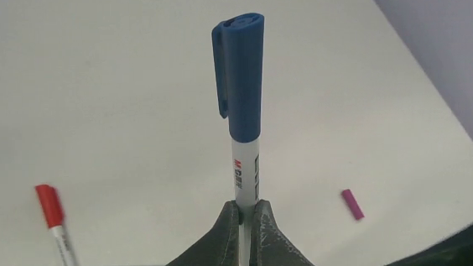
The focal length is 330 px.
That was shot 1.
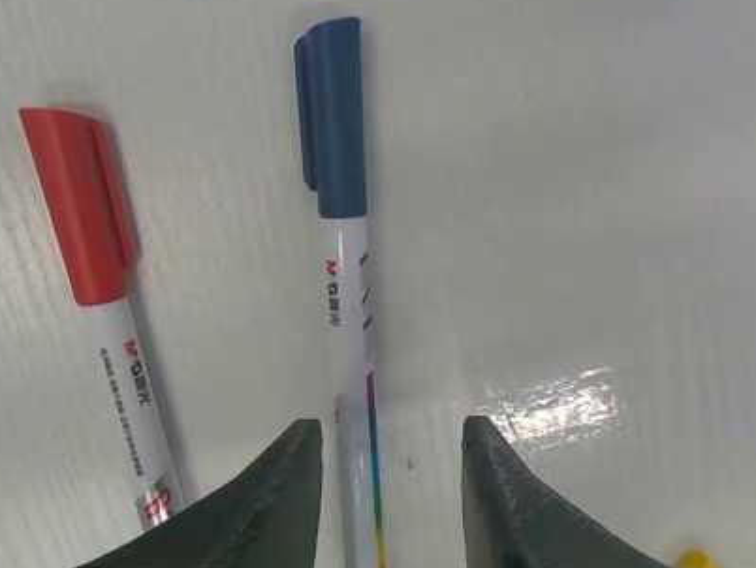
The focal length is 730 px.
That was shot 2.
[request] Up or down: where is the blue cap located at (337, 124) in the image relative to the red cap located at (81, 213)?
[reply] Up.
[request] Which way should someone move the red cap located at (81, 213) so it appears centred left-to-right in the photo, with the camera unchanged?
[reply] Right.
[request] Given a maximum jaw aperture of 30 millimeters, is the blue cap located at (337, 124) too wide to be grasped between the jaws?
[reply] No.
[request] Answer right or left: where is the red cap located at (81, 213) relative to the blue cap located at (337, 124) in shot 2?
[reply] Left.
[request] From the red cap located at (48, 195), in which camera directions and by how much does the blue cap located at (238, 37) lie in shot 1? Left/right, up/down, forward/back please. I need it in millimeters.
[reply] Right: 189 millimeters, up: 75 millimeters, back: 188 millimeters.
